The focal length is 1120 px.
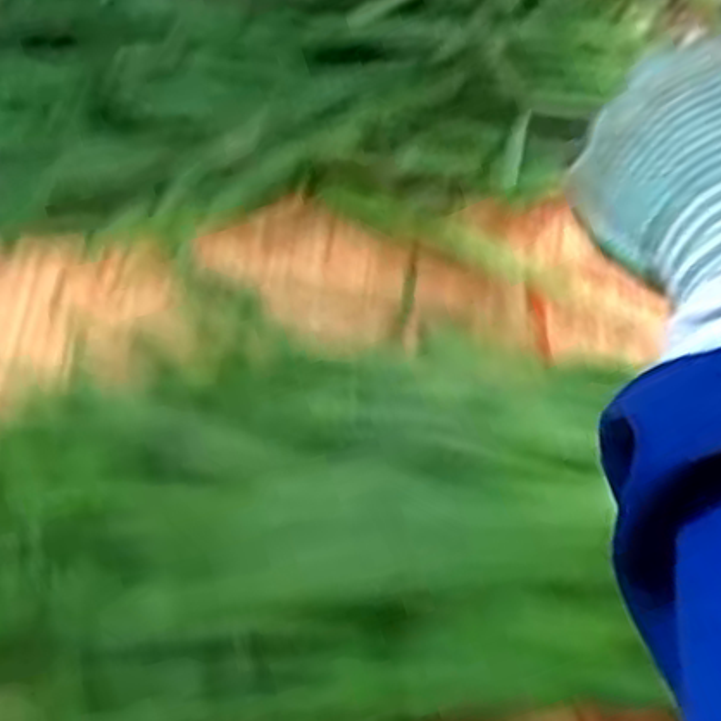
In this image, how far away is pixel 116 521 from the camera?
503 millimetres

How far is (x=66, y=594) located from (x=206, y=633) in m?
0.062

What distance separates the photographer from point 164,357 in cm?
58.9

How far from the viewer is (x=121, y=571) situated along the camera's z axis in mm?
482

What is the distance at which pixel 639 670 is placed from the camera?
0.467m

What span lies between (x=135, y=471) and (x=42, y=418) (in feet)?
0.269

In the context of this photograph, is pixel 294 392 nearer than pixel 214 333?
Yes

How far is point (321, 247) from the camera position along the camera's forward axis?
639 millimetres

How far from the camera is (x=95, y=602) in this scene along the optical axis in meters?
0.477

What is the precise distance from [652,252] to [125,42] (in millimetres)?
413

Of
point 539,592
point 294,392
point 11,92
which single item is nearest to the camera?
point 539,592

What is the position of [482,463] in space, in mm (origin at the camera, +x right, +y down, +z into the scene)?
(55, 46, 505)

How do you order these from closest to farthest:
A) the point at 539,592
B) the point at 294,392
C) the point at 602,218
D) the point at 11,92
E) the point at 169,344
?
the point at 602,218
the point at 539,592
the point at 294,392
the point at 169,344
the point at 11,92

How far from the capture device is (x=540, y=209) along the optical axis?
0.638m

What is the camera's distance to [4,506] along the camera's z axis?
54.0cm

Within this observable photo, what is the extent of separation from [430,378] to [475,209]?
132mm

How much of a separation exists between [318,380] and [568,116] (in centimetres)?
20.9

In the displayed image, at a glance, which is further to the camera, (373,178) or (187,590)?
(373,178)

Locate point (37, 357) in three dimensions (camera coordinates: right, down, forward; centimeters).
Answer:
(-17.1, -0.2, 59.8)

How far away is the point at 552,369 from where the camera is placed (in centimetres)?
56.8

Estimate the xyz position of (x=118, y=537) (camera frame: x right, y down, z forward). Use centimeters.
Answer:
(-10.6, 7.7, 49.5)

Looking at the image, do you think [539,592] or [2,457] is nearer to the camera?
[539,592]

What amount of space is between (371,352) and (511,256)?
11.0 centimetres
